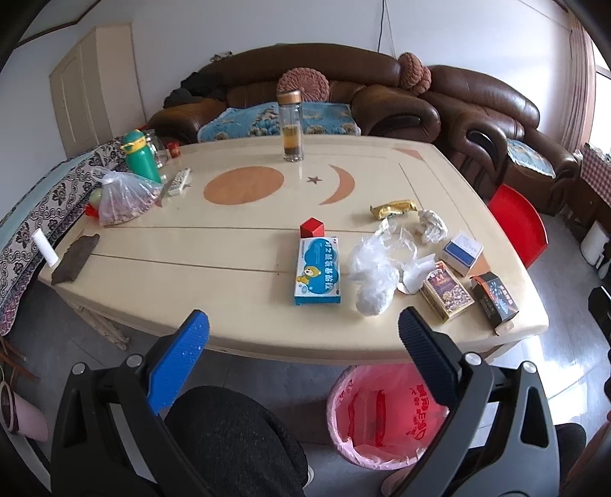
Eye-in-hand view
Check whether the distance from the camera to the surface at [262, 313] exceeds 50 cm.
No.

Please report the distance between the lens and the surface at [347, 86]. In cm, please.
139.5 cm.

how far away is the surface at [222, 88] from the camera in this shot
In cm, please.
145.9 cm.

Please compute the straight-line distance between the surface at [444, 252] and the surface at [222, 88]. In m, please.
1.892 m.

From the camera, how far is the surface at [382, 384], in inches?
21.0 in.

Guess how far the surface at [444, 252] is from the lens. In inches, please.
13.6 in.

